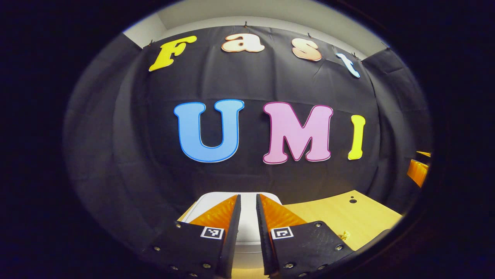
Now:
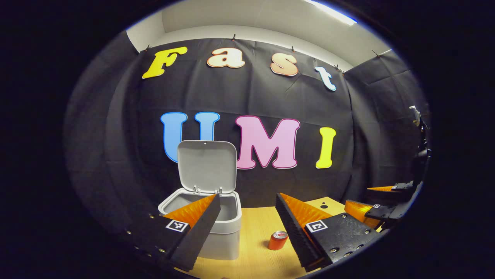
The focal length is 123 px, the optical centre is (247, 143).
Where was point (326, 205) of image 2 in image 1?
[355, 199]
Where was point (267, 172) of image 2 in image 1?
[299, 166]
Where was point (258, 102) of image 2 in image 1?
[287, 87]
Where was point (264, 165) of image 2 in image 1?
[297, 158]
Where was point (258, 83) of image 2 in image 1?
[283, 67]
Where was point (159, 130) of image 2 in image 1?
[173, 125]
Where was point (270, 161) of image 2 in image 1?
[304, 153]
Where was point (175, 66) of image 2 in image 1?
[185, 54]
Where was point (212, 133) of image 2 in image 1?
[236, 124]
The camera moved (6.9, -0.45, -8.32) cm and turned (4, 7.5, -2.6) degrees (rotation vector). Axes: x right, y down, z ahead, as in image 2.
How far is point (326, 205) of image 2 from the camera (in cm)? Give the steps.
In image 1: (355, 199)
Lens distortion: too large to triangulate
Depth ≈ 61.6 cm
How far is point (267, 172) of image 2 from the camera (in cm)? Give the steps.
In image 1: (299, 166)
Lens distortion: too large to triangulate
Depth ≈ 67.1 cm
